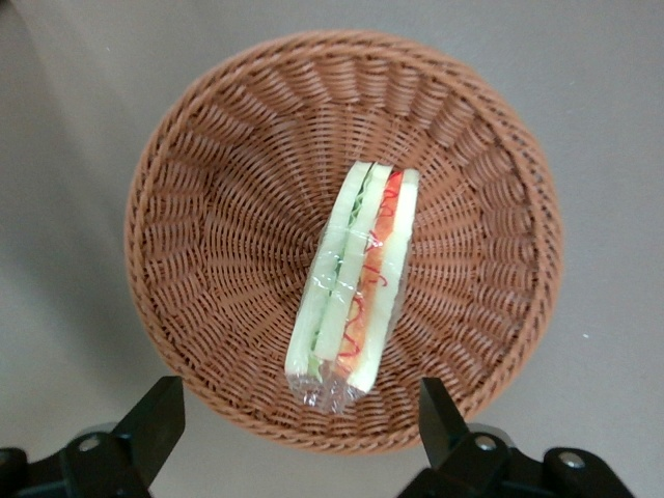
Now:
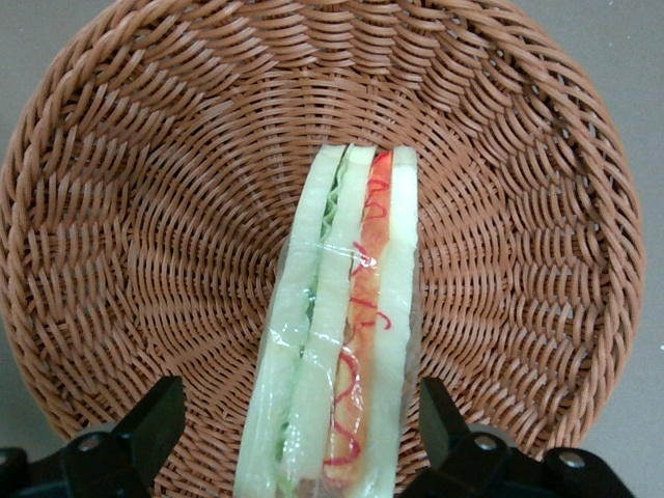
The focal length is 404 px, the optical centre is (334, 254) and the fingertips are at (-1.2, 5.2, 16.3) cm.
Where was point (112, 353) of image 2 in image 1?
[187, 289]
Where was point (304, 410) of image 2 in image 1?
[329, 323]
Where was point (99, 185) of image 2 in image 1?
[196, 169]
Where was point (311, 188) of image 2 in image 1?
[345, 190]
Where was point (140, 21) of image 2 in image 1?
[249, 71]
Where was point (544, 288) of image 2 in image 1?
[498, 279]
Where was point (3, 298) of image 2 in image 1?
[128, 240]
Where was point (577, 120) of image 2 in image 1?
[526, 169]
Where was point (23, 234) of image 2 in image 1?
[148, 198]
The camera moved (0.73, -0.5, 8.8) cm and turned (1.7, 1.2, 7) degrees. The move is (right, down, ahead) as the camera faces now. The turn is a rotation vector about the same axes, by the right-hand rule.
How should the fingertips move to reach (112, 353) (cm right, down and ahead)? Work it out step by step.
Match in image 1: (187, 289)
Lens distortion: small
Without the rotation = (187, 289) rotated by (-1.7, -1.2, -7) degrees = (183, 320)
Parallax in x = 183 - 112 = 71 px
Pixels from centre = 183 - 334 = -151 px
Depth = (focal length * move right - pixels from centre * move ahead) / parallax = (404 * 0.73 - (-151) * 8.8) / 71 = (294.92 - (-1328.8)) / 71 = 1623.72 / 71 = 22.9 cm
Right of the camera: about -12.8 cm
Down from the camera: about 5.6 cm
From the fingertips = (right, down, depth) - fingertips = (-12.8, 5.6, 22.9) - (-1.2, 5.2, 16.3) = (-11.6, 0.4, 6.6) cm
Between the fingers? no
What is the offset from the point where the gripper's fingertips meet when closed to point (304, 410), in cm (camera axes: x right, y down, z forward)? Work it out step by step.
Match in image 1: (329, 323)
Lens distortion: small
Without the rotation = (329, 323) rotated by (-1.7, -1.2, -7) degrees = (330, 336)
Parallax in y = 336 - 410 = -74 px
Pixels from centre = 336 - 254 = 82 px
Depth = (focal length * move down - pixels from centre * move ahead) / parallax = (404 * (-0.5) - 82 * 8.8) / (-74) = (-202 - 721.6) / (-74) = -923.6 / (-74) = 12.5 cm
Right of the camera = (x - centre x) * depth / focal length = (304 - 334) * 12.5 / 404 = -0.9 cm
Down from the camera = (y - centre y) * depth / focal length = (410 - 254) * 12.5 / 404 = 4.8 cm
From the fingertips = (right, down, depth) - fingertips = (-0.9, 4.8, 12.5) - (-1.2, 5.2, 16.3) = (0.3, -0.4, -3.8) cm
Between the fingers? maybe
